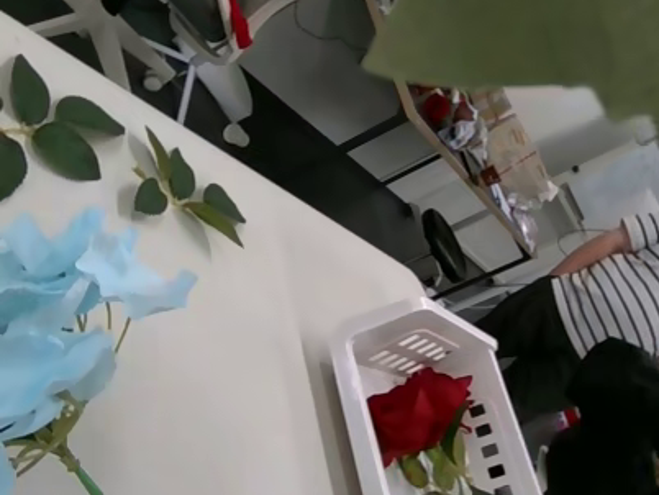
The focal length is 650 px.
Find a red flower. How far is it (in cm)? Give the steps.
Position in the image: (418, 413)
Edges: (410, 377), (437, 444)
Size in pixels = √((437 - 410)² + (444 - 377)²) = 72 px
Physical size ≈ 7.4 cm
Depth = focal length · physical size / size in pixels = 650 · 7.4 / 72 = 66.8 cm
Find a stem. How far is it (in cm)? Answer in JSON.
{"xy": [66, 458], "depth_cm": 27.3}
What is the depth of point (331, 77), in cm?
288.0
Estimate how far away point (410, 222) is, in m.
4.03
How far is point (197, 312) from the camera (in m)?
0.50
